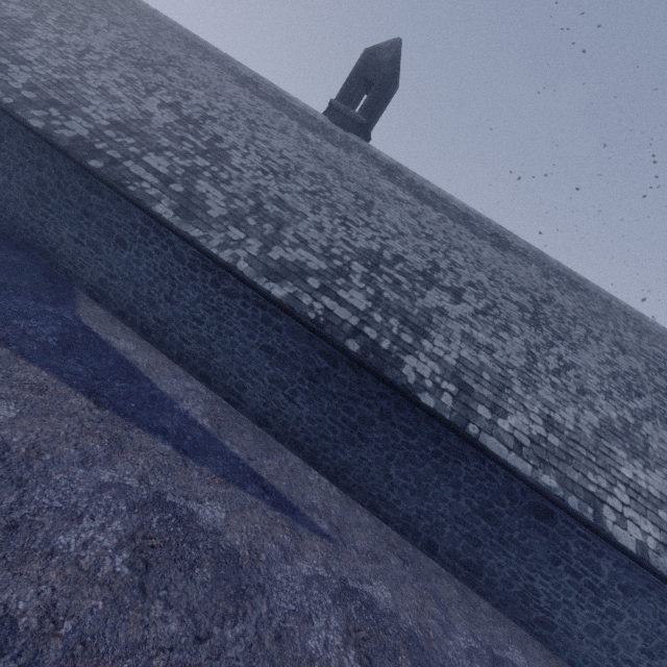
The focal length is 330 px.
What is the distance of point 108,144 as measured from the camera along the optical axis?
897 cm

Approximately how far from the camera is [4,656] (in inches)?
110

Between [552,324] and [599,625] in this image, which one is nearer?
[599,625]

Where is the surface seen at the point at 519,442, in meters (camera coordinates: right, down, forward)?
(4.16, 2.43, 7.45)

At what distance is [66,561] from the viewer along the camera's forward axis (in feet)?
11.8

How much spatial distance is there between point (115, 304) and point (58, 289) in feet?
4.08

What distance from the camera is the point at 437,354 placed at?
8.18m

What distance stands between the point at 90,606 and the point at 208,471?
258 centimetres

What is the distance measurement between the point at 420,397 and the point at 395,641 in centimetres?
411

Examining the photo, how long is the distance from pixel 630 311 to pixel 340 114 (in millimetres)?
13376

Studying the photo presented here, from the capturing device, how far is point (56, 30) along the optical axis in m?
11.3

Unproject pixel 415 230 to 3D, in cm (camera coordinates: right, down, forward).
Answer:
(275, -346, 1123)

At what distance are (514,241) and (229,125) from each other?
1110cm

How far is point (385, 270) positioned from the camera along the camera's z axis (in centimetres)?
945

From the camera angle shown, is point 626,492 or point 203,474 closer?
point 203,474

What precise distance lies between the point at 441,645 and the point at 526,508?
3.21 meters

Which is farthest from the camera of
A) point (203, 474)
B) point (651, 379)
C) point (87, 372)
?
point (651, 379)

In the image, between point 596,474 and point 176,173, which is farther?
point 176,173

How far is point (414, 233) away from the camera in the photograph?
11.1m

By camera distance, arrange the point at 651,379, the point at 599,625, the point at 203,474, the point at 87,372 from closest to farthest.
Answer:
the point at 203,474 → the point at 87,372 → the point at 599,625 → the point at 651,379

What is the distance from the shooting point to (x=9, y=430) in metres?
4.47

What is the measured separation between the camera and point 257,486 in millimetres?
6371

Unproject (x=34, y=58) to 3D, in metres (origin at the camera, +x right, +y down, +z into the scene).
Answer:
(-9.05, -8.32, 10.11)
